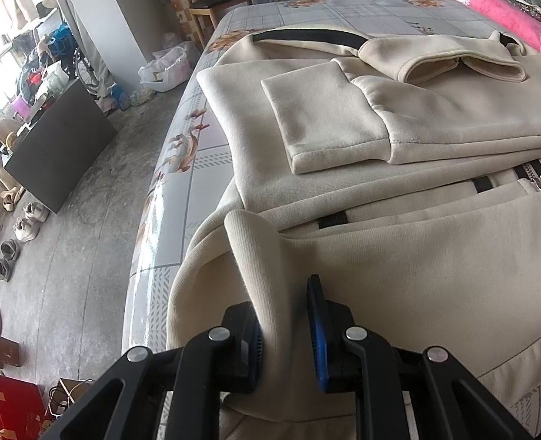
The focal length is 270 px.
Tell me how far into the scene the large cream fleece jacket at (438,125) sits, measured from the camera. 5.9 inches, roughly.
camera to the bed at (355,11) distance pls Looks like 13.8 inches.
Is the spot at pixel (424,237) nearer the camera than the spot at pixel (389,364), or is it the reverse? It looks like the spot at pixel (389,364) is nearer.
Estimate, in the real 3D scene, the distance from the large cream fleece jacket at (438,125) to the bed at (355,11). I'd say 14.4 inches.
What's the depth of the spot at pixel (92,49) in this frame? Maybe 45.3 inches.
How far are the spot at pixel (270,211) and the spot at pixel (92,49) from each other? Close to 73.3 inches.
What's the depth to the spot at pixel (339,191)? Roughly 5.5 inches from the viewpoint.
